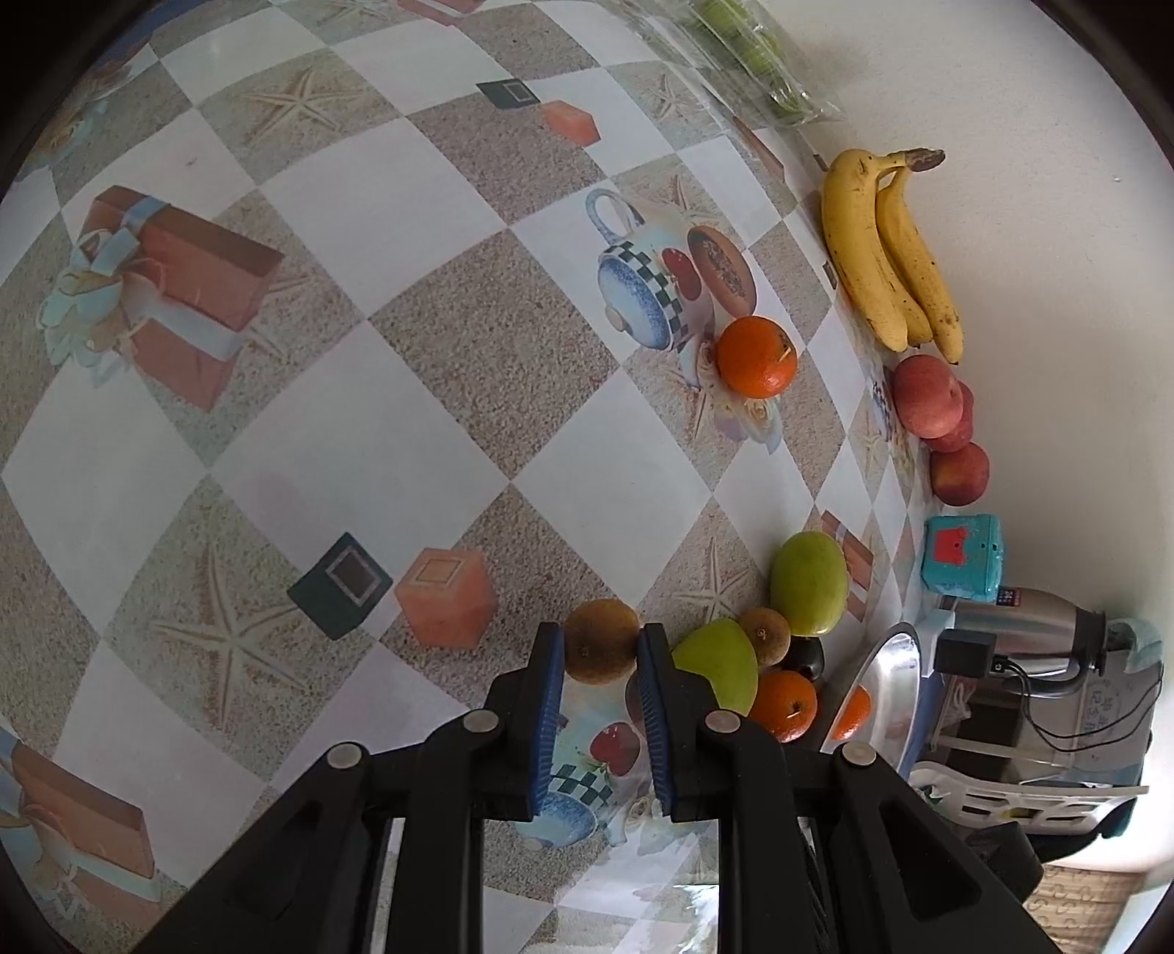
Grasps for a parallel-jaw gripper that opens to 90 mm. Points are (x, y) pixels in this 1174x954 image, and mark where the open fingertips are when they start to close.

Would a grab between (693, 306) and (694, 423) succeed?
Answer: No

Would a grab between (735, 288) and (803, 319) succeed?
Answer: No

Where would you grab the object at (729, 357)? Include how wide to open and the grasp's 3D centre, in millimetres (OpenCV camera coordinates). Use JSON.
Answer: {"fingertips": [[720, 300], [759, 423]], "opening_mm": 58, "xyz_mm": [65, -69, 185]}

